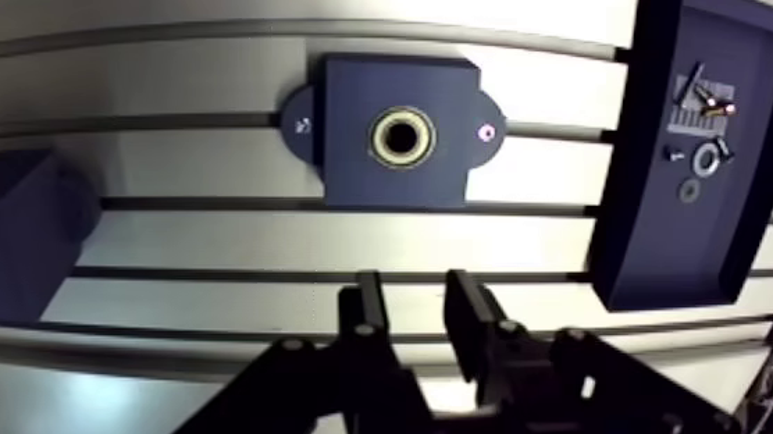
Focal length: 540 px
1. need distance the dark tray @ x=686, y=258 to the table @ x=150, y=160
Reply in plain English.
The dark tray @ x=686, y=258 and the table @ x=150, y=160 are 36.1 centimeters apart.
2. Does the dark blue housing @ x=359, y=167 measure less than 20 centimeters from side to side?
Yes.
3. longest dimension the dark blue housing @ x=359, y=167
Reply in plain English.
A ruler laid along the dark blue housing @ x=359, y=167 would read about 12.0 centimeters.
4. Which has the larger depth value, the dark tray @ x=686, y=258 or the dark blue housing @ x=359, y=167? Reply in plain English.
For the dark tray @ x=686, y=258 versus the dark blue housing @ x=359, y=167, the deeper object is the dark tray.
